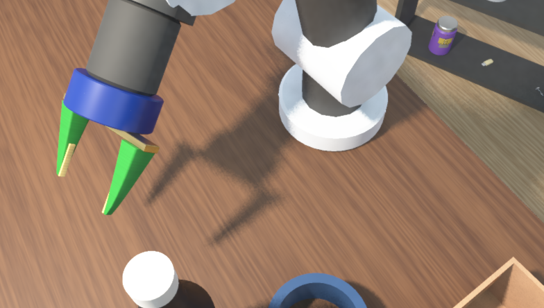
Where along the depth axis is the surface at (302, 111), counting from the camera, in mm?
616 mm
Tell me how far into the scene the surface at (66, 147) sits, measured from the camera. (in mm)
465 mm
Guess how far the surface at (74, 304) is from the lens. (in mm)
530 mm
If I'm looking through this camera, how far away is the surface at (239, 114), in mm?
659 mm
